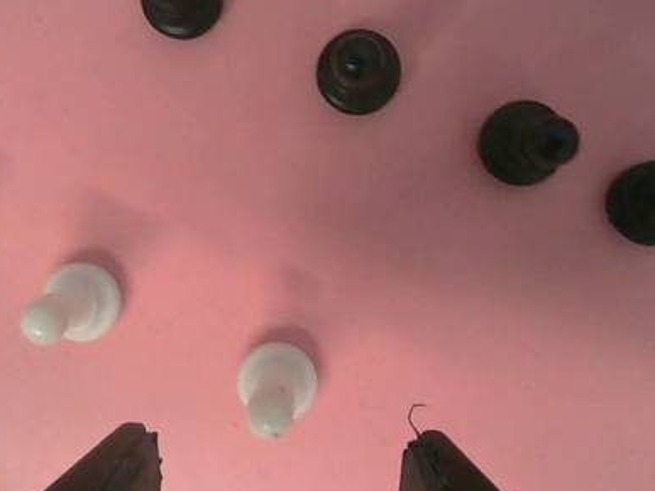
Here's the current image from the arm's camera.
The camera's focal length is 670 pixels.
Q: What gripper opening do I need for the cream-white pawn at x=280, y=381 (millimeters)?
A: Probably around 15 mm.
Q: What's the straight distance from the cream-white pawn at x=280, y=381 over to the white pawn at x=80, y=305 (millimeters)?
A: That's roughly 41 mm.
